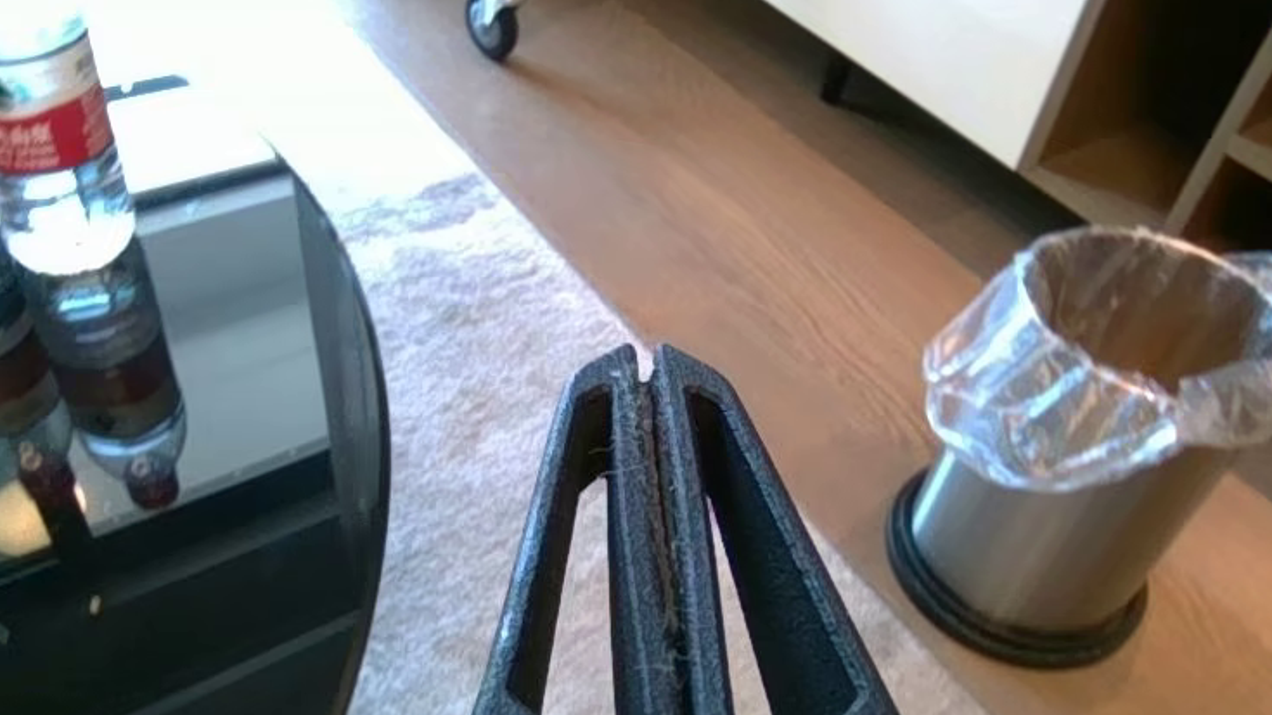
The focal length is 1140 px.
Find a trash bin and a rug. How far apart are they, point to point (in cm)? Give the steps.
Trash bin: at (1219, 331), depth ≈ 87.1 cm
Rug: at (488, 314), depth ≈ 124.1 cm
Gap in the image plane ≈ 58.8 cm
Depth gap = 124.1 - 87.1 = 37.0 cm
Distance = √(gap in the image plane² + depth gap²) = √(58.8² + 37.0²) = 69.5 cm
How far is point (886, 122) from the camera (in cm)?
157.6
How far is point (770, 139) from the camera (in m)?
1.524
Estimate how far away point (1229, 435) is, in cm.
74.7
